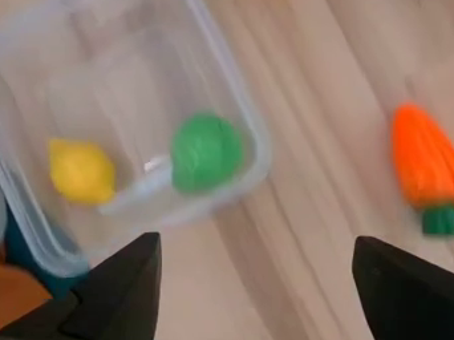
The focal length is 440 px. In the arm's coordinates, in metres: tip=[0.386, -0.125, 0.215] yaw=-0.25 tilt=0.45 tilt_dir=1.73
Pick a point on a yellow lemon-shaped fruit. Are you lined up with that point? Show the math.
Yellow lemon-shaped fruit: at (80, 164)
Going straight down, the gripper lands at: (281, 221)
Gap right in the image ~ -0.135 m
Gap up in the image ~ 0.040 m
Image right, in the arm's axes = (cos(yaw), sin(yaw)) = (cos(-0.25), sin(-0.25)) = (0.969, -0.247)
Image up, in the arm's axes = (-sin(yaw), cos(yaw)) = (0.247, 0.969)
Move = gap right * image right + gap up * image up = -0.135 * (0.969, -0.247) + 0.040 * (0.247, 0.969) = (-0.121, 0.072) m
Target = tip + move = (0.386, -0.125) + (-0.121, 0.072) = (0.265, -0.053) m
Length of the move = sqrt((-0.121)**2 + 0.072**2) = 0.141 m
Lined up (within 0.02 m)? 0.141 >= 0.02, so no
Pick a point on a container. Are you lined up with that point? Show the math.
Container: at (98, 68)
Going straight down, the gripper lands at: (281, 221)
Gap right in the image ~ -0.141 m
Gap up in the image ~ 0.120 m
Image right, in the arm's axes = (cos(yaw), sin(yaw)) = (cos(-0.25), sin(-0.25)) = (0.969, -0.247)
Image up, in the arm's axes = (-sin(yaw), cos(yaw)) = (0.247, 0.969)
Move = gap right * image right + gap up * image up = -0.141 * (0.969, -0.247) + 0.120 * (0.247, 0.969) = (-0.107, 0.151) m
Target = tip + move = (0.386, -0.125) + (-0.107, 0.151) = (0.279, 0.026) m
Length of the move = sqrt((-0.107)**2 + 0.151**2) = 0.185 m
Lined up (within 0.02 m)? 0.185 >= 0.02, so no
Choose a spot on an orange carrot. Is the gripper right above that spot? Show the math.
Orange carrot: at (434, 181)
Going straight down, the gripper lands at: (281, 221)
Gap right in the image ~ 0.096 m
Gap up in the image ~ 0.027 m
Image right, in the arm's axes = (cos(yaw), sin(yaw)) = (cos(-0.25), sin(-0.25)) = (0.969, -0.247)
Image up, in the arm's axes = (-sin(yaw), cos(yaw)) = (0.247, 0.969)
Move = gap right * image right + gap up * image up = 0.096 * (0.969, -0.247) + 0.027 * (0.247, 0.969) = (0.100, 0.002) m
Target = tip + move = (0.386, -0.125) + (0.100, 0.002) = (0.486, -0.123) m
Length of the move = sqrt(0.100**2 + 0.002**2) = 0.100 m
Lined up (within 0.02 m)? 0.100 >= 0.02, so no
